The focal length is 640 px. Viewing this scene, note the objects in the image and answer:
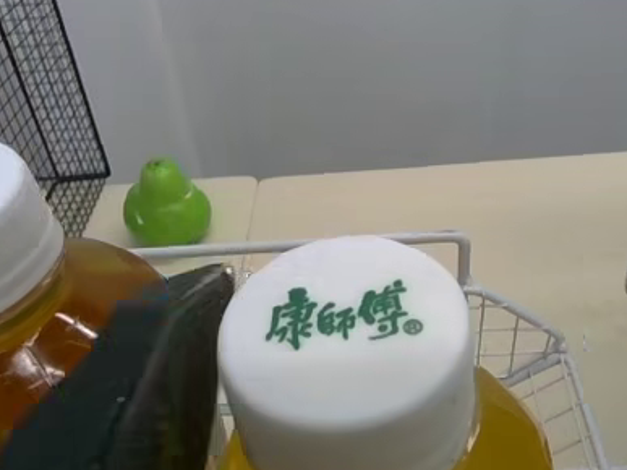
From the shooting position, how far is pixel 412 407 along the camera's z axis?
0.068 meters

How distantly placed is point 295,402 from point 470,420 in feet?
0.091

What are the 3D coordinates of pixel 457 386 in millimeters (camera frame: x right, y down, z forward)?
(17, 17, 72)

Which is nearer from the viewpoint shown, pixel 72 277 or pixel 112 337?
pixel 112 337

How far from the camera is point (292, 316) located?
0.249 feet

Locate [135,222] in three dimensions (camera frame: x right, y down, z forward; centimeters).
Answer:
(-14.4, -1.0, 54.1)

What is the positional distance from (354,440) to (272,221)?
0.526m

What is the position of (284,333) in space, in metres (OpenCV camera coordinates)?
(-0.003, 0.011, 0.074)

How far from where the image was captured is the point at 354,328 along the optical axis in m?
0.074

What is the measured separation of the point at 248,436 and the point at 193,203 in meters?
0.473

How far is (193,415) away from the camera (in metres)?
0.082

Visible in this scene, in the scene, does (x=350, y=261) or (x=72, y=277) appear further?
(x=72, y=277)

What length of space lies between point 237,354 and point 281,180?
0.558m

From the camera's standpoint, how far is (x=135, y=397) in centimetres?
6.8

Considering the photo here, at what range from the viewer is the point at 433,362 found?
2.80 inches

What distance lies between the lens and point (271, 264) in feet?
0.281

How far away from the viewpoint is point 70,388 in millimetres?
69

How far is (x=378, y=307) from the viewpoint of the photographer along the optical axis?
0.076m
